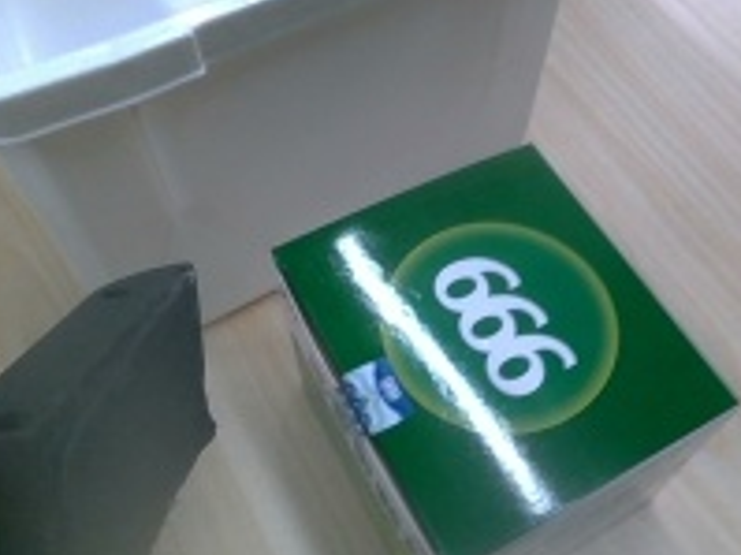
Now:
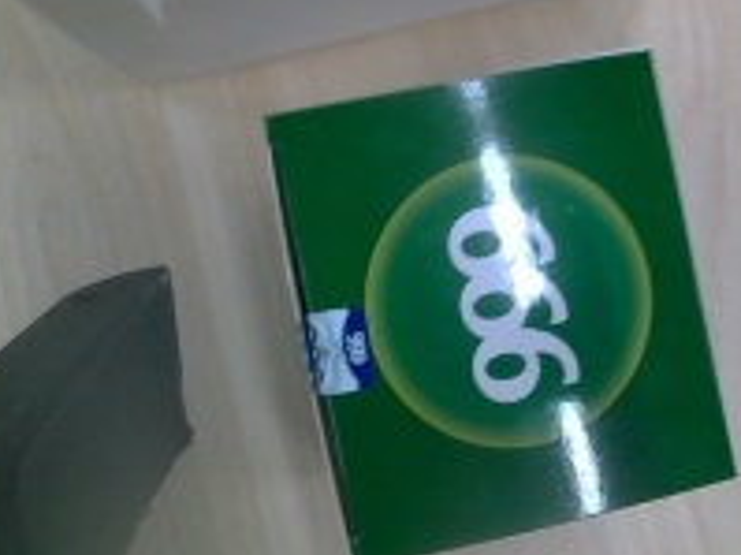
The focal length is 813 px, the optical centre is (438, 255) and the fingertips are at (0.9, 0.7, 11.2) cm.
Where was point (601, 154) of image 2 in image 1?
[530, 210]
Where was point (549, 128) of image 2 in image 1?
[483, 202]
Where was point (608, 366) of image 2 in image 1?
[595, 350]
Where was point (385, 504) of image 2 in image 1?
[454, 507]
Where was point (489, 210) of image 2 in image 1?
[460, 263]
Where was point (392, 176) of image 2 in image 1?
[377, 260]
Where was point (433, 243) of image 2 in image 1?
[424, 296]
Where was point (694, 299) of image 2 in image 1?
[643, 289]
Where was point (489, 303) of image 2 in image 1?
[483, 326]
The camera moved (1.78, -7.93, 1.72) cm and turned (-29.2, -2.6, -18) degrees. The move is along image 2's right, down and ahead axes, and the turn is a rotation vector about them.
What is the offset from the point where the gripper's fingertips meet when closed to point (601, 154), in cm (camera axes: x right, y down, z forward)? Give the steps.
In image 1: (530, 210)
Lens distortion: small
With the camera's turn undone = (530, 210) rotated by (29.2, 2.6, 18) degrees = (671, -208)
Parallax in y = -208 - 154 = -362 px
Pixels from centre = -208 - 255 = -463 px
Depth = (focal length * move down - pixels from centre * move ahead) / parallax = (813 * (-7.93) - (-463) * 1.72) / (-362) = (-6447.09 - (-796.36)) / (-362) = -5650.73 / (-362) = 15.6 cm
Right of the camera = (x - centre x) * depth / focal length = (601 - 438) * 15.6 / 813 = 3.1 cm
Down from the camera = (y - centre y) * depth / focal length = (154 - 255) * 15.6 / 813 = -1.9 cm
From the fingertips = (right, down, depth) - fingertips = (3.1, -1.9, 15.6) - (0.9, 0.7, 11.2) = (2.2, -2.6, 4.4) cm
Between the fingers? no
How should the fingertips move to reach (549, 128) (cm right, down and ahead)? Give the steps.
In image 1: (483, 202)
Lens distortion: small
With the camera's turn undone = (483, 202) rotated by (29.2, 2.6, 18) degrees = (623, -236)
Parallax in y = -236 - 128 = -364 px
Pixels from centre = -236 - 255 = -491 px
Depth = (focal length * move down - pixels from centre * move ahead) / parallax = (813 * (-7.93) - (-491) * 1.72) / (-364) = (-6447.09 - (-844.52)) / (-364) = -5602.57 / (-364) = 15.4 cm
Right of the camera = (x - centre x) * depth / focal length = (549 - 438) * 15.4 / 813 = 2.1 cm
Down from the camera = (y - centre y) * depth / focal length = (128 - 255) * 15.4 / 813 = -2.4 cm
From the fingertips = (right, down, depth) - fingertips = (2.1, -2.4, 15.4) - (0.9, 0.7, 11.2) = (1.2, -3.1, 4.2) cm
Between the fingers? no
